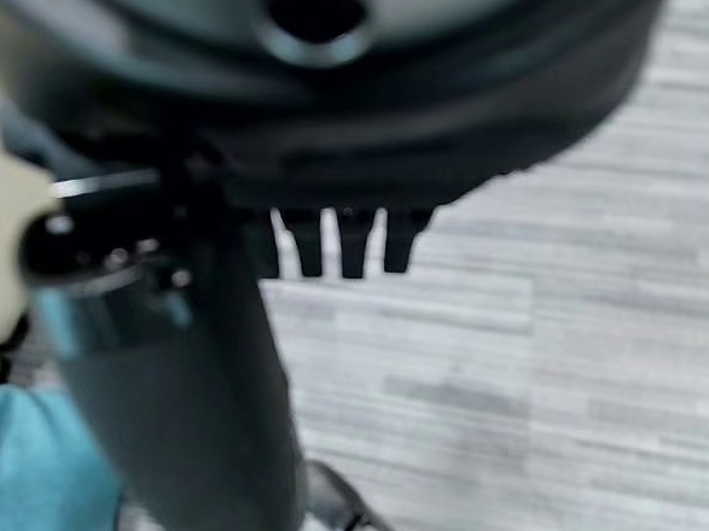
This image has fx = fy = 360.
Relative to the camera, the point at x=651, y=523 sits at a depth of 48.5 cm.
Looking at the point at x=308, y=442 and the point at x=185, y=322, the camera sits closer to the point at x=185, y=322.
Between the point at x=493, y=36 and the point at x=204, y=496, the nearer to the camera turns out to be the point at x=493, y=36.
